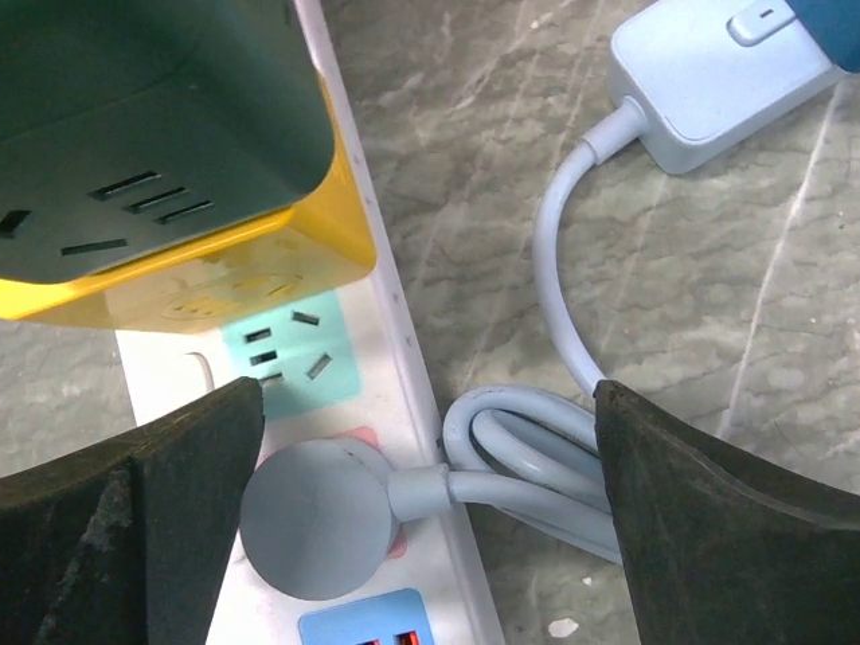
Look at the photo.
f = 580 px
**After rotating the photo 90 degrees clockwise, is the yellow cube adapter lower or higher than the socket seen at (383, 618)?**
Higher.

**If an object sitting exactly at the photo's centre swapped places with the yellow cube adapter, which way would the yellow cube adapter move, right or left?**
Right.

**Would a hand coming straight in from the left edge of the frame pass the socket's horizontal position before reaching the plug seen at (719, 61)'s?**
Yes.

**Turn this picture through a half turn: is the plug then on the right or left of it?**
Left.

